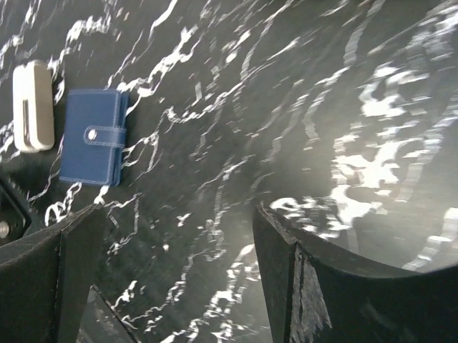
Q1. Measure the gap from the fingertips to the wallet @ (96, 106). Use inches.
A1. 8.9 inches

